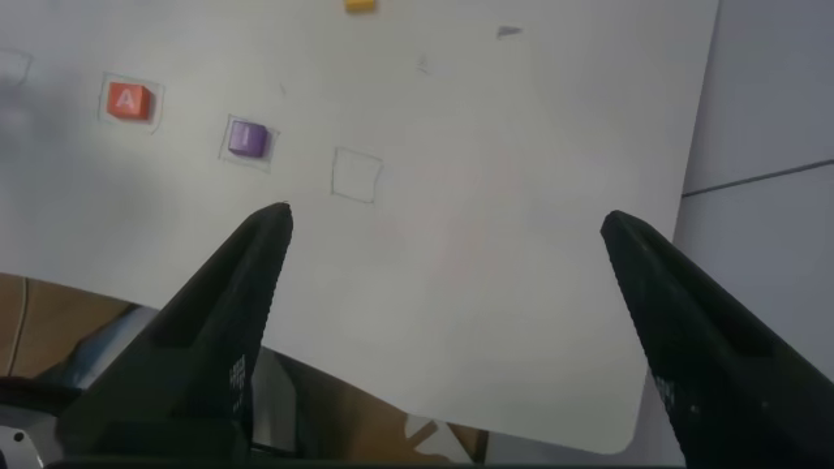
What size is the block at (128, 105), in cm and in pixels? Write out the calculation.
Actual span: about 3.3 cm
Endpoints: (127, 119), (130, 84)
Span in the image = sqrt((130 - 127)^2 + (119 - 84)^2) = 35 px
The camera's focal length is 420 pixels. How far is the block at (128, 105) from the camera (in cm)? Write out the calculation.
Distance = focal length * actual span / span in the image = 420 * 3.3 / 35 = 39.6 cm
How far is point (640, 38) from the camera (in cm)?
48.9
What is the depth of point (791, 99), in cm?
39.3
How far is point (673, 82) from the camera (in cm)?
49.0
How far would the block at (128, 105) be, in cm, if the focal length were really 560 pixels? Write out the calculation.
Distance = focal length * actual span / span in the image = 560 * 3.3 / 35 = 52.8 cm
